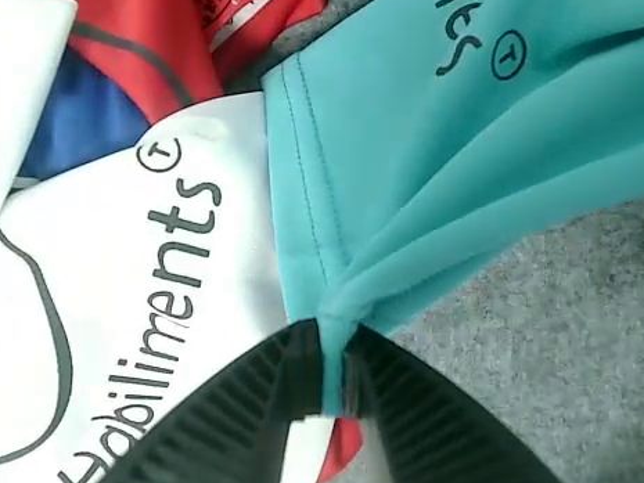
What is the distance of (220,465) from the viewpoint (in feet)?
0.299

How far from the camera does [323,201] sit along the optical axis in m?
0.162

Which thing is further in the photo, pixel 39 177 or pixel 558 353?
pixel 558 353

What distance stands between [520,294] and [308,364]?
0.421ft

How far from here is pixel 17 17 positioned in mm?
152

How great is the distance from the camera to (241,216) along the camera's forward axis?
0.178 meters

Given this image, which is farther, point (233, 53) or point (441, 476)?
point (233, 53)

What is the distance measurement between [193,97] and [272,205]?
0.128 ft

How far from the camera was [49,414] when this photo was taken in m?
0.187

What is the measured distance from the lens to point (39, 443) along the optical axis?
0.627 feet

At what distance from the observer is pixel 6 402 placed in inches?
7.30

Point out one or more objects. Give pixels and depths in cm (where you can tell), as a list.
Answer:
- white printed shirt (133, 299): 17.9 cm
- teal shirt (547, 133)

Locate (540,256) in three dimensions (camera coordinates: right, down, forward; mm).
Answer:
(79, 6, 220)

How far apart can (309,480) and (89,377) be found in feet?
0.254

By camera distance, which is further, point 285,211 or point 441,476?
point 285,211

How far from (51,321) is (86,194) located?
37mm

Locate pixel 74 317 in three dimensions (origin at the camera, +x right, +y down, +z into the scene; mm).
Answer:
(-68, 21, 179)

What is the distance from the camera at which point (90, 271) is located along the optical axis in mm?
175
